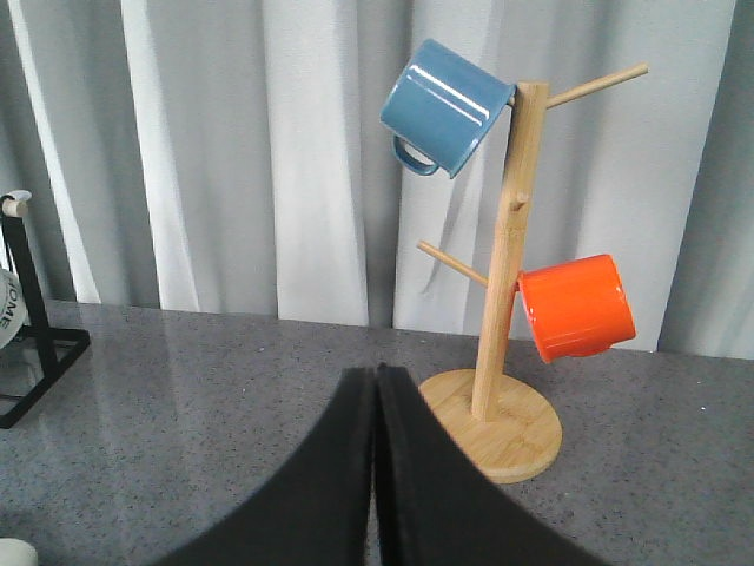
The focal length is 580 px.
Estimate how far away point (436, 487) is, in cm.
7.2
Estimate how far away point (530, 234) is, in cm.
60.0
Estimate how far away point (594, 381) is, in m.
0.57
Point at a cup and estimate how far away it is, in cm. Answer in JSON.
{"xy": [443, 103], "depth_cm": 37.1}
